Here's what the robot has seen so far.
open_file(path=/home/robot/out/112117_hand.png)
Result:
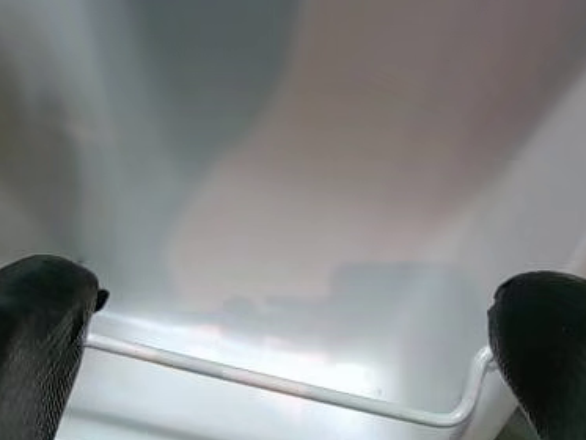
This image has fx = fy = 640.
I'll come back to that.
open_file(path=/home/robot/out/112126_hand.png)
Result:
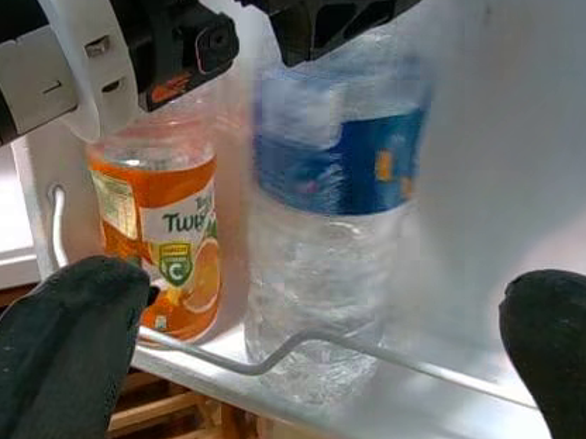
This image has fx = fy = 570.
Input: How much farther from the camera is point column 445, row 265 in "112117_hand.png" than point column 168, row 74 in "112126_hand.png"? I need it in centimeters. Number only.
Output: 9.0
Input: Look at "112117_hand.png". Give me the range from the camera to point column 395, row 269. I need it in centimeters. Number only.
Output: 23.0
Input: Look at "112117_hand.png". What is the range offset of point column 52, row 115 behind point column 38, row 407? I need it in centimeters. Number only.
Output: 14.1
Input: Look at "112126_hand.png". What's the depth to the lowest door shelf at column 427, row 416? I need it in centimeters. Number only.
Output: 23.4
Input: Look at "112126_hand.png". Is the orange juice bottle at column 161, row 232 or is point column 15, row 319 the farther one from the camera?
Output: orange juice bottle at column 161, row 232
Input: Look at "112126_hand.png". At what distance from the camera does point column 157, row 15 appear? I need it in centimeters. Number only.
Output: 12.0
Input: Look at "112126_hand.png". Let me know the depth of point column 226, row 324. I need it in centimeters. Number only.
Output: 28.8
